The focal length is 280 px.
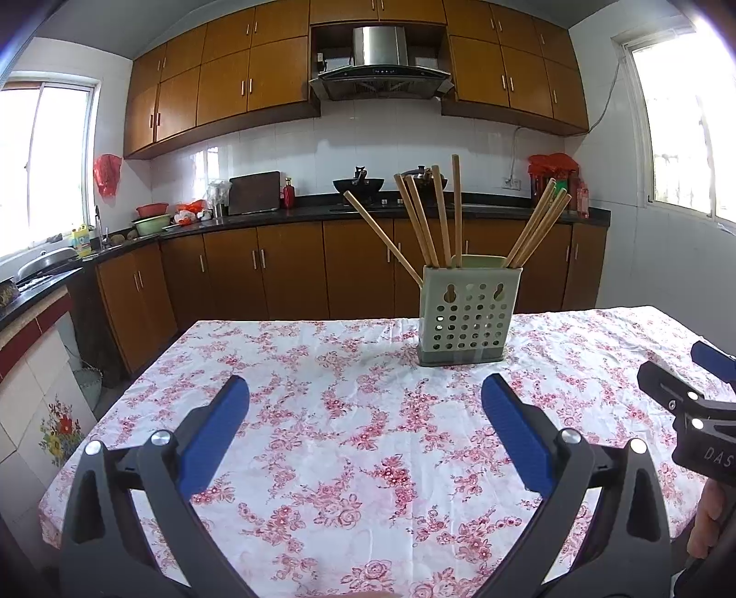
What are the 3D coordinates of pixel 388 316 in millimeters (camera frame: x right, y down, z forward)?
(129, 94, 1639)

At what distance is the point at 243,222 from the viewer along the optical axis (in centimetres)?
145.7

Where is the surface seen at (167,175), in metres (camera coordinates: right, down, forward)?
(-1.736, -1.089, 1.837)

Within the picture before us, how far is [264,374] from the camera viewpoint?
1.200ft

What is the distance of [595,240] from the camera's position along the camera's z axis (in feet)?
4.671

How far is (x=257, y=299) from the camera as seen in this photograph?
5.256ft

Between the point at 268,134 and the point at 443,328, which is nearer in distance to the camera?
the point at 443,328

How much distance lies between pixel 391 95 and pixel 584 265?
1.770 meters

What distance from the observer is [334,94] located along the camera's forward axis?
5.063ft

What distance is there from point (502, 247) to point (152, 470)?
66.76 inches

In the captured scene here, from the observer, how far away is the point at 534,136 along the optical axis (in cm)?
169.4

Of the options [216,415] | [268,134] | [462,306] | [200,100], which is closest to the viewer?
[216,415]

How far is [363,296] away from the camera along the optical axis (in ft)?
5.229

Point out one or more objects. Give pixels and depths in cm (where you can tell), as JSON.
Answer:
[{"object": "sink", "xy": [99, 252]}, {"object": "pale green perforated utensil holder", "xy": [469, 318], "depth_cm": 35.3}, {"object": "floral tablecloth", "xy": [350, 437], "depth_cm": 26.5}, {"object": "wok", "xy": [359, 185], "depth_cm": 151.4}]

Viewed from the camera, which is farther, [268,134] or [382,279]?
[268,134]

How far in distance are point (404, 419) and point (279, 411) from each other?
142 millimetres

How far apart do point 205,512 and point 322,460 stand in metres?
0.126

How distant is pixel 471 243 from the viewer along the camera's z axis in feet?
4.847
